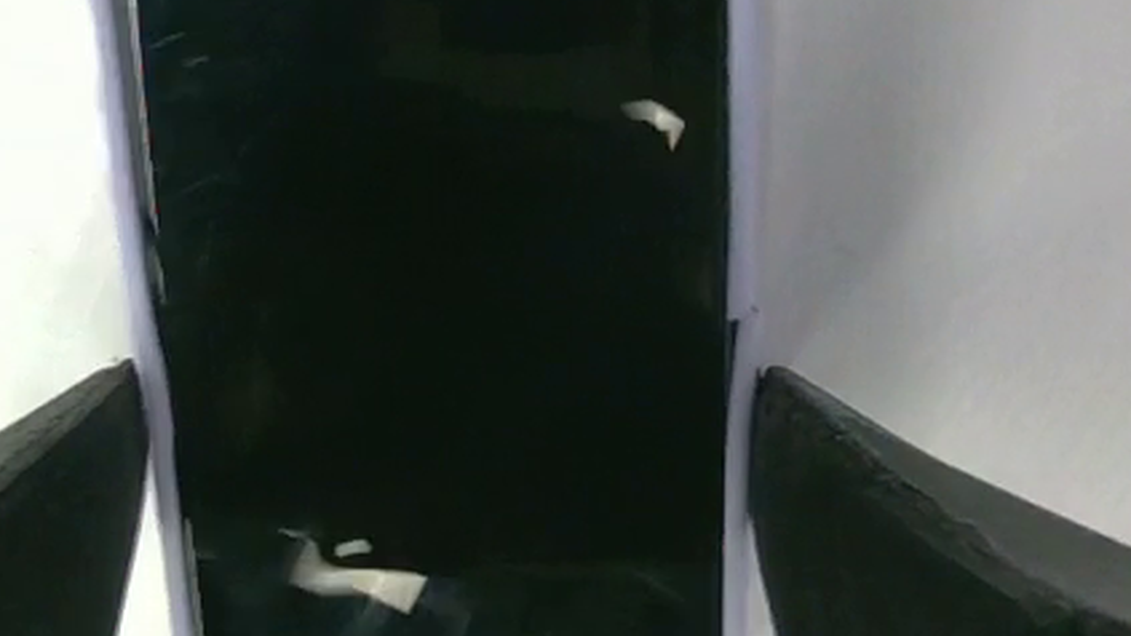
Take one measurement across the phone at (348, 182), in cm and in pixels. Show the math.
Physical size ≈ 6.8 cm
Endpoints: (132, 186), (730, 177)
Size in the image = √((730 - 132)² + (186 - 177)²) = 598 px
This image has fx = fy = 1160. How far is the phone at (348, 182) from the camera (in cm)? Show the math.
Distance from the camera = focal length × physical size / size in the image = 1160 × 6.8 / 598 = 13.2 cm
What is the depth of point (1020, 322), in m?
0.15
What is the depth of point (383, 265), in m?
0.13
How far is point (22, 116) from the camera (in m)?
0.15
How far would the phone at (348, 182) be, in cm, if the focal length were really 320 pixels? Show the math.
Distance from the camera = focal length × physical size / size in the image = 320 × 6.8 / 598 = 3.6 cm
